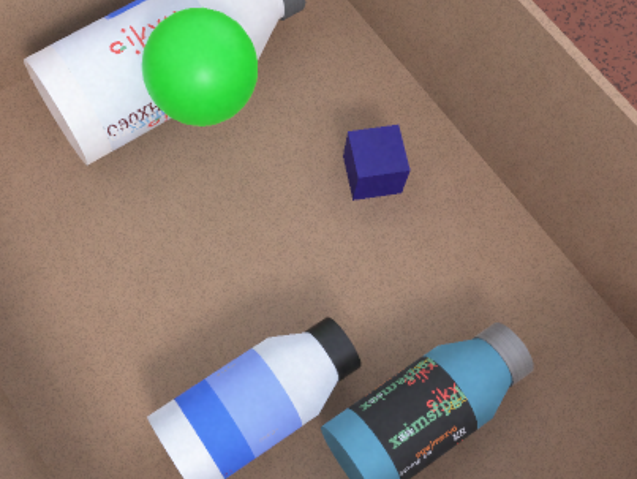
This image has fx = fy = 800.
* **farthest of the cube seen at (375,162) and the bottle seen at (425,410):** The cube.
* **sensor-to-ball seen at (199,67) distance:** 14.5 inches.
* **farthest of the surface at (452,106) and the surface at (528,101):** The surface at (452,106).
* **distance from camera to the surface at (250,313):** 16.7 inches.
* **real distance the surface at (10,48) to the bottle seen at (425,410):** 11.7 inches.
